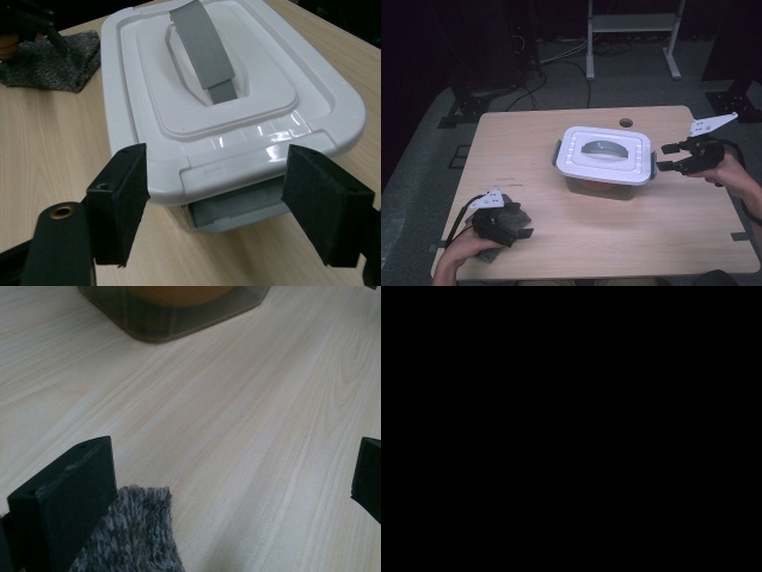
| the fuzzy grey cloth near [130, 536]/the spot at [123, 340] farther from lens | the spot at [123, 340] |
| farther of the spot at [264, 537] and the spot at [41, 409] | the spot at [41, 409] |
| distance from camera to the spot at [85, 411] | 18.1 centimeters |
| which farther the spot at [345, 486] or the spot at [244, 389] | the spot at [244, 389] |
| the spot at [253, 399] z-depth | 21.4 centimeters |
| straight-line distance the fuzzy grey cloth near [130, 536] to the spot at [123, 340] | 17.3 centimeters |
